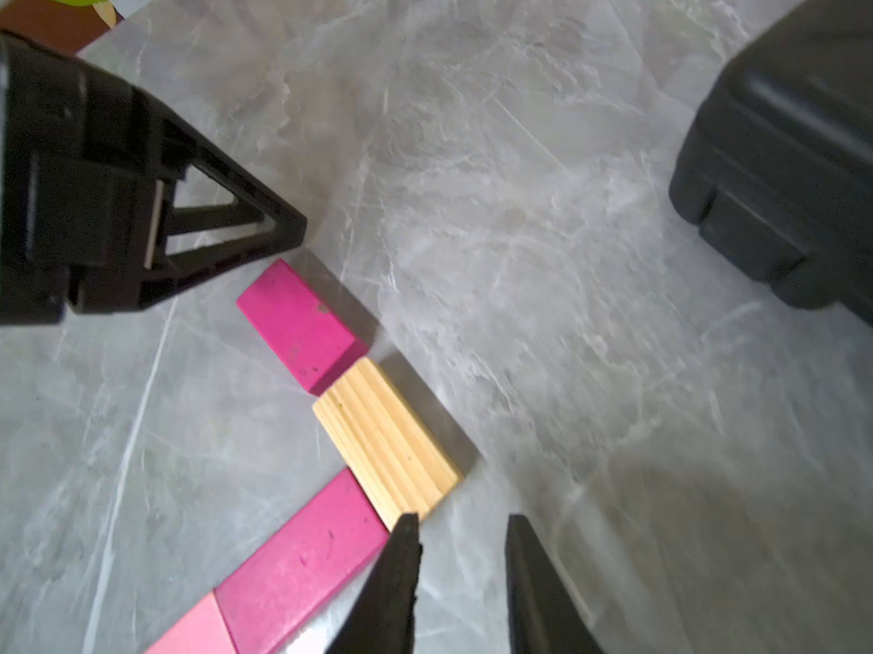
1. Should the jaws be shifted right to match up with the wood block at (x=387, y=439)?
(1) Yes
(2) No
(2) No
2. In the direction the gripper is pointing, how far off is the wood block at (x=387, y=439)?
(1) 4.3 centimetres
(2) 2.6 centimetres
(1) 4.3 centimetres
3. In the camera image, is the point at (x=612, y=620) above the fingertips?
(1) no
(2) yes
(1) no
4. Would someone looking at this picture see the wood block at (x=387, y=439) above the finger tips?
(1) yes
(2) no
(1) yes
